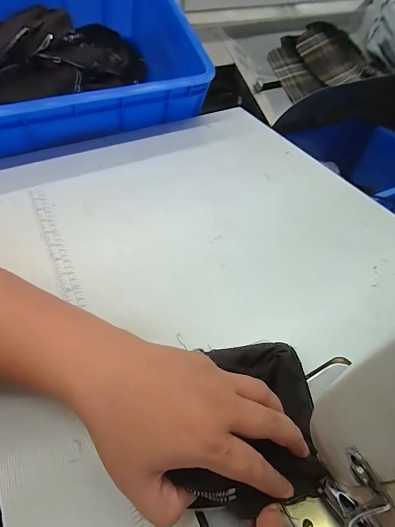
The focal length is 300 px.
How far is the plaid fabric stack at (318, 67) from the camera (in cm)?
91.9
